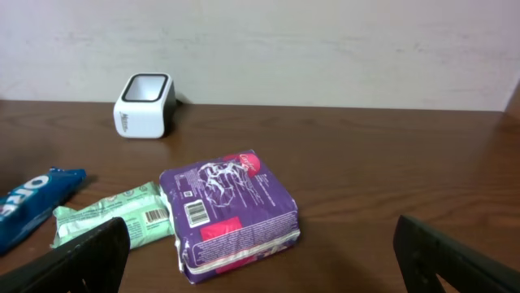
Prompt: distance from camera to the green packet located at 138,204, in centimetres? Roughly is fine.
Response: About 28 cm.

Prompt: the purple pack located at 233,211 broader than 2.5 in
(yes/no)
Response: Yes.

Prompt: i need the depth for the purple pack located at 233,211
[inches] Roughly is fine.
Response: About 9 in.

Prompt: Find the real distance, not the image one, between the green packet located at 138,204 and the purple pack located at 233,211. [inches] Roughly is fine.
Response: About 5 in.

